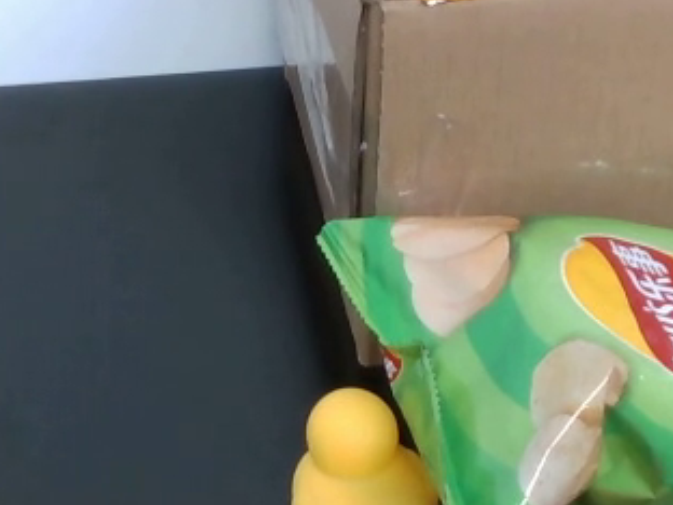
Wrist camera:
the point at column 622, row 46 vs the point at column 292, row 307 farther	The point at column 292, row 307.
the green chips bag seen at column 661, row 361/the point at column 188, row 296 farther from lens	The point at column 188, row 296.
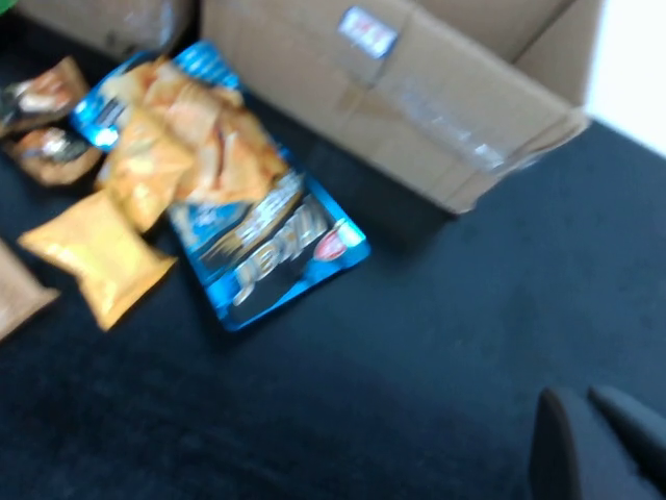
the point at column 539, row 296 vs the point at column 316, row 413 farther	The point at column 539, row 296.
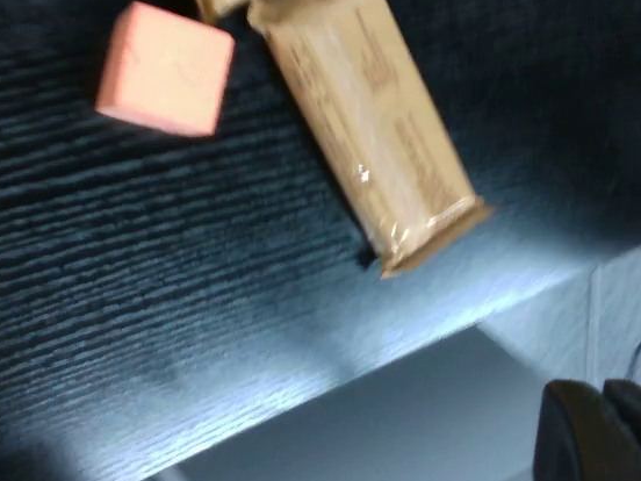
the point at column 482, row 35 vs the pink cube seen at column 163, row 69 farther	The point at column 482, row 35.
